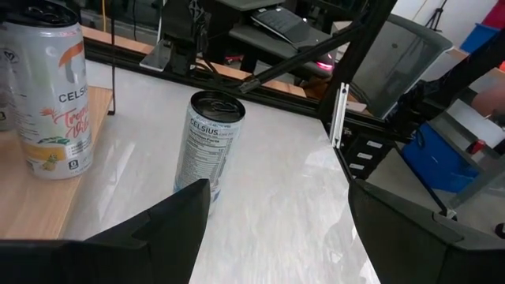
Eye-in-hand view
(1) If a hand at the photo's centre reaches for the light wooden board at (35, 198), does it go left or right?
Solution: left
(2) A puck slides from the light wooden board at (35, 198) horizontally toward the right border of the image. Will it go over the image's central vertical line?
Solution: yes
